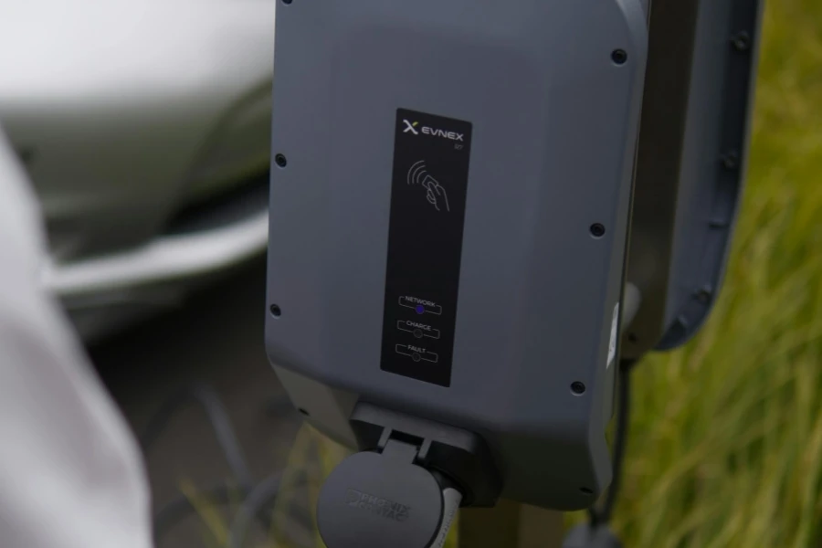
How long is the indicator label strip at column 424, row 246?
Around 15.4 cm
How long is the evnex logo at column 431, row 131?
Around 3.4 cm
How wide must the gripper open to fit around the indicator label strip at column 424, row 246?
Around 4.1 cm
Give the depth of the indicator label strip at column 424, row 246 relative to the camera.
Around 97.6 cm
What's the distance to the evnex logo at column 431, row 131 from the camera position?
Around 95.2 cm
